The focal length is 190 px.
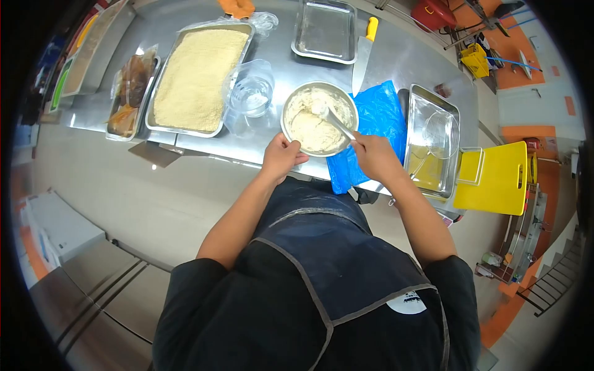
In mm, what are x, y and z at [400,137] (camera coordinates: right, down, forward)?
(327, -169, 547)

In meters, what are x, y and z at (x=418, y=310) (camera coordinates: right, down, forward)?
(0.140, 0.146, 0.159)

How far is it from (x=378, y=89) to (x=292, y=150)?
362mm

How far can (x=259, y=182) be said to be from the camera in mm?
374

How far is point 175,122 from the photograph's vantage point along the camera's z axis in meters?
0.44

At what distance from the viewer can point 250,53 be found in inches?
19.79

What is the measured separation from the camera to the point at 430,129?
550 mm

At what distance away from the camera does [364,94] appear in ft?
1.67

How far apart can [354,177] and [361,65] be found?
14.46 inches

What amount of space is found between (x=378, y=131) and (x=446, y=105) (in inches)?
14.94

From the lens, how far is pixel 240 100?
469mm

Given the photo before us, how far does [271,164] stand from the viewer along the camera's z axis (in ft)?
1.28

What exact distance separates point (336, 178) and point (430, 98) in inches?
20.54

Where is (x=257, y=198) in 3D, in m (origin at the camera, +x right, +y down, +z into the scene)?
(-0.088, 0.019, 0.375)

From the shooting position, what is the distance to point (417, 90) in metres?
0.56

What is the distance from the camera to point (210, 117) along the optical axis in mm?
453
